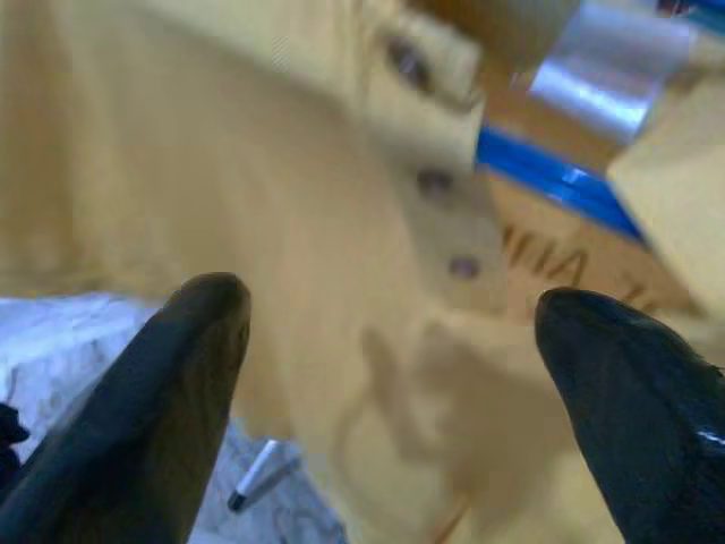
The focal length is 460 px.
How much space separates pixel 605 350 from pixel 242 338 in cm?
6.7

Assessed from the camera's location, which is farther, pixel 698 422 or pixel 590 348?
pixel 590 348

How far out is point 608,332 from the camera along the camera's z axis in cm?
7.6

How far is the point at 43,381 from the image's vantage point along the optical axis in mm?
1006

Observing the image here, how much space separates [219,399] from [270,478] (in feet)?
3.05

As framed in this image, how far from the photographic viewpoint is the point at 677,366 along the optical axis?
6.6 cm

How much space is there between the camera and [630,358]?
2.75 inches

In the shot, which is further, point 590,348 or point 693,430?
point 590,348

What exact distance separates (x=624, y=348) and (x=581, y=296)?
0.078ft

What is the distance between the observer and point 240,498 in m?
0.88

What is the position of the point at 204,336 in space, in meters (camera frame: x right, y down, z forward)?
(-0.026, 0.011, 0.073)

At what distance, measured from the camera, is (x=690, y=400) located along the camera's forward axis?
61 millimetres

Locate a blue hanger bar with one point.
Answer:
(555,180)

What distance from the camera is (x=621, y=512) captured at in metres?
0.07

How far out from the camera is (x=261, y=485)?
2.947 ft

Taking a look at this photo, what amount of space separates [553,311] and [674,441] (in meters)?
0.04

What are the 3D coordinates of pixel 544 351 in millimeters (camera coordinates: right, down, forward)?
(38, 18, 99)
